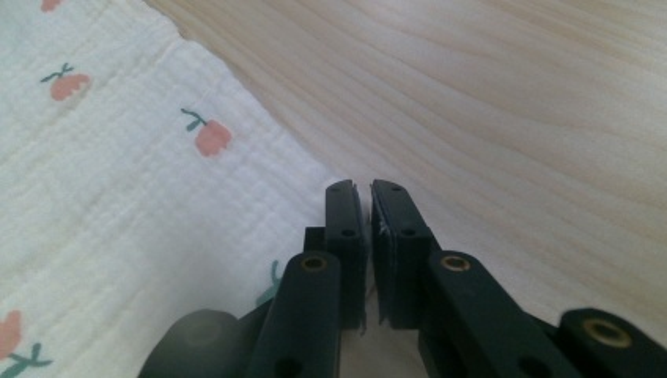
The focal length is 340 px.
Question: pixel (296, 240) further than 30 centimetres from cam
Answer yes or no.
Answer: no

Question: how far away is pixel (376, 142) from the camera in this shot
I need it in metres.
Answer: 0.127

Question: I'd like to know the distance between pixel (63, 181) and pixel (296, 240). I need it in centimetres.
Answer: 10.1

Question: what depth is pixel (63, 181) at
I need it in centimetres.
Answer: 13.7

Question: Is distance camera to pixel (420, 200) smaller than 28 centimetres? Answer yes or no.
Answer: yes

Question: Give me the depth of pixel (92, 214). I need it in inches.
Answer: 5.1

